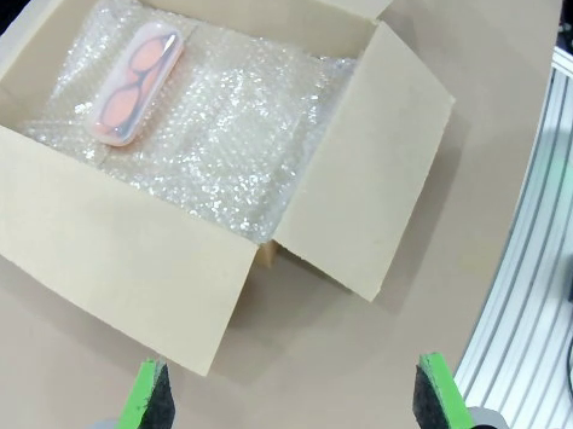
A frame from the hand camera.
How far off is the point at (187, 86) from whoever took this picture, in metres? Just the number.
0.486

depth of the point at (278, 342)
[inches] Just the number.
16.2

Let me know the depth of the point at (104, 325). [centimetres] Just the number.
41.6

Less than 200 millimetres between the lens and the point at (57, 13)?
no

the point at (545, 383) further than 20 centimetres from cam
yes

